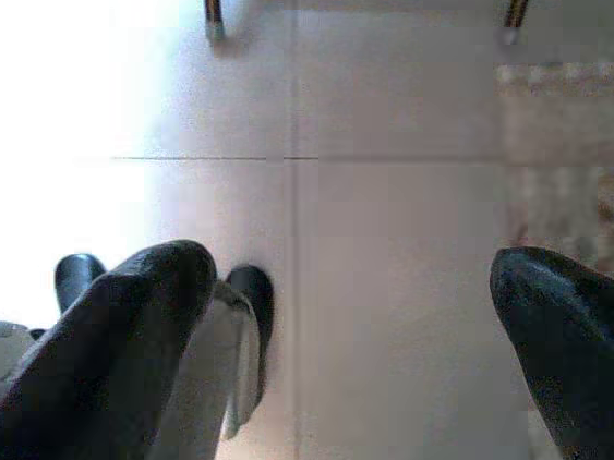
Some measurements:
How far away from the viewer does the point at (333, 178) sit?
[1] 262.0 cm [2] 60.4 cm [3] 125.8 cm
2

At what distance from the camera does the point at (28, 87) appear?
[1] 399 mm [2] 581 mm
2

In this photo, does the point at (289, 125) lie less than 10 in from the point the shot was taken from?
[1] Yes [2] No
2

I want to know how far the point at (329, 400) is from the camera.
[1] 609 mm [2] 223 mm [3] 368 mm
1

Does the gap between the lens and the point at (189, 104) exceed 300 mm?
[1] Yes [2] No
1

